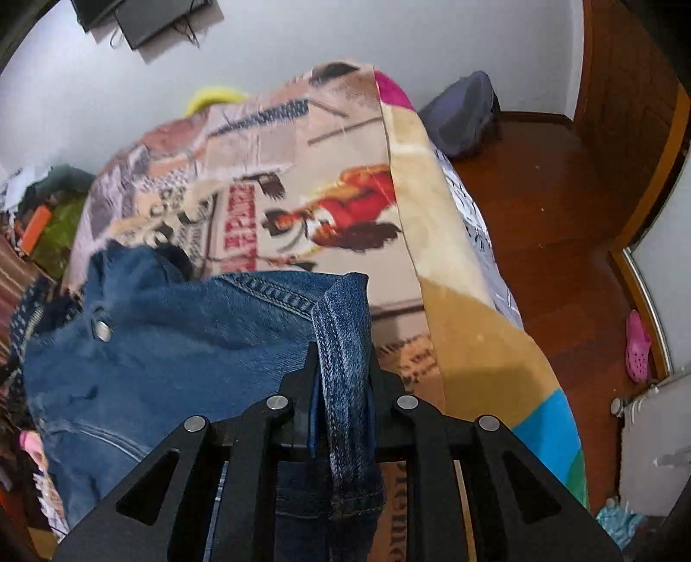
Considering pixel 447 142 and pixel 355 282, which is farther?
pixel 447 142

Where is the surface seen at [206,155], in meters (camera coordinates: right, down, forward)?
(-0.236, -0.237, 0.397)

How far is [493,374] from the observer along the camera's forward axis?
14.2 centimetres

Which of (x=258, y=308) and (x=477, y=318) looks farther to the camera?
(x=477, y=318)

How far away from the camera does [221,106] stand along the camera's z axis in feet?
1.405

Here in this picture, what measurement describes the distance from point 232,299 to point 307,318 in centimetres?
4.6

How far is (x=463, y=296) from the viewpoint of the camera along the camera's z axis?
7.59 inches

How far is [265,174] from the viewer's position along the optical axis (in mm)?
381

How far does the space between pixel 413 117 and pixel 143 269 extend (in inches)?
19.14

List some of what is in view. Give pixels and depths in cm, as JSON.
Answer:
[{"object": "denim jacket", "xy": [173, 346], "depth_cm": 13.8}, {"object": "printed blanket", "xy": [328, 173], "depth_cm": 35.8}]

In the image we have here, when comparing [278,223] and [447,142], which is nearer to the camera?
[278,223]

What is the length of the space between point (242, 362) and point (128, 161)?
605mm

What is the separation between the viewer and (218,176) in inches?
15.31

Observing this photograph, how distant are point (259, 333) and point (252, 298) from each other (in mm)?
20

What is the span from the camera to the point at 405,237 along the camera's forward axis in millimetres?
277

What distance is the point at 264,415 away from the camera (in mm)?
68

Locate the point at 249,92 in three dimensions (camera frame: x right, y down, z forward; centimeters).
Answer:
(-39.7, -87.6, 91.9)

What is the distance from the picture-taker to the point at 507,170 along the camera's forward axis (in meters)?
0.916
